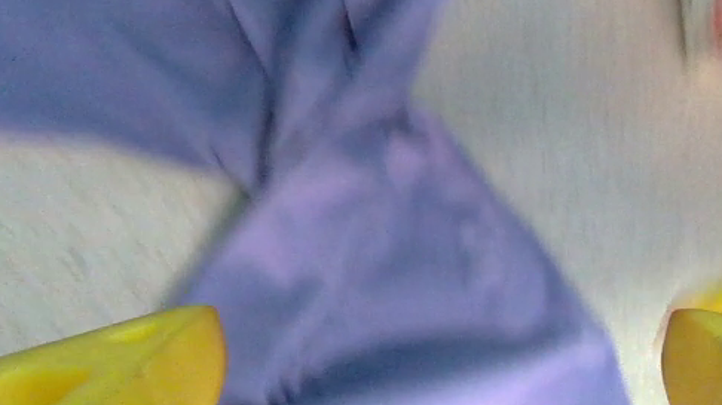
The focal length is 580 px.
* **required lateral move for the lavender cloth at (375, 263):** left
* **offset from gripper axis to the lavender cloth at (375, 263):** 2 inches to the left, then 7 inches down
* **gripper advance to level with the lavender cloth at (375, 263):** 8 inches
